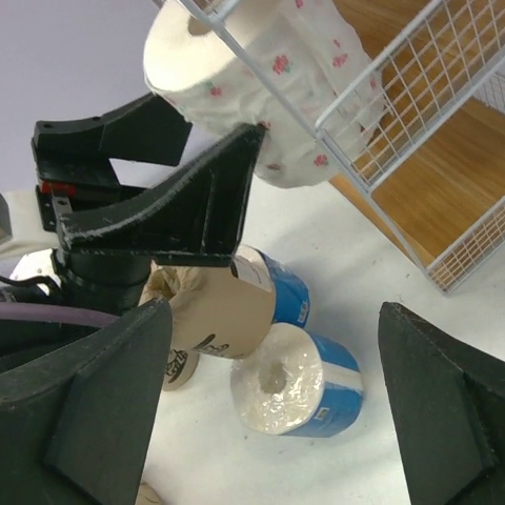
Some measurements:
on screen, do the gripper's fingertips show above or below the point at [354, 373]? The gripper's fingertips appear above the point at [354, 373] in the shot.
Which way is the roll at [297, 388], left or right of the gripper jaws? In the photo, the roll at [297, 388] is found to the right of the gripper.
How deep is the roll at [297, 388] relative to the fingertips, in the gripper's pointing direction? Looking down the gripper's axis, the fingertips are behind the roll at [297, 388] by 3.9 in.
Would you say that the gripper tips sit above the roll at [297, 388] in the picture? Yes.
